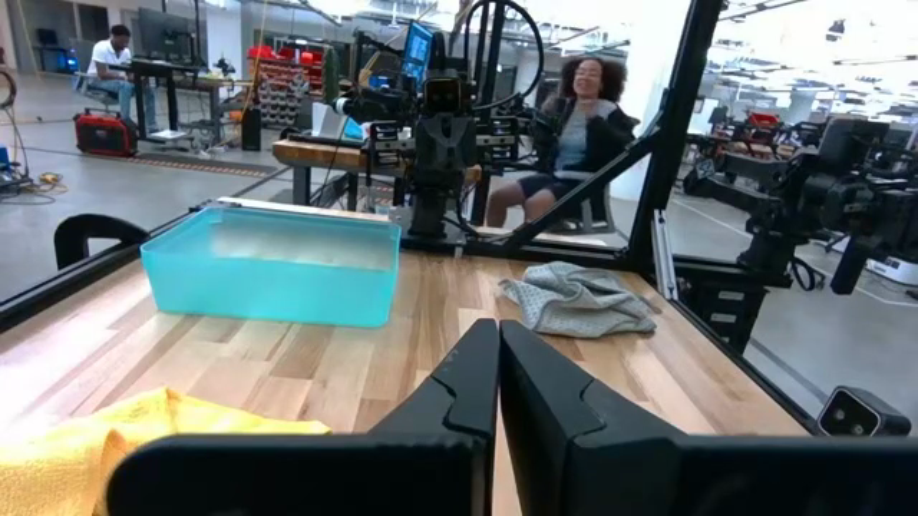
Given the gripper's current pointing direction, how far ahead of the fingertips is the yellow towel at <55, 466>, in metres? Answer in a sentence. Depth-wise, along the approach, the yellow towel at <55, 466> lies in front of the fingers by 0.091 metres.
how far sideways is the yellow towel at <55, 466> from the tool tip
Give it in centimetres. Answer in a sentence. The lateral offset of the yellow towel at <55, 466> from the gripper fingertips is 22.2 centimetres to the left.
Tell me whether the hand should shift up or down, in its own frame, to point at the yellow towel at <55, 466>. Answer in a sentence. In the gripper's frame, pointing straight at the yellow towel at <55, 466> requires the gripper to move down.
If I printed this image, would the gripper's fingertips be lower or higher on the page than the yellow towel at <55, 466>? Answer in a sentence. The gripper's fingertips are higher in the image.
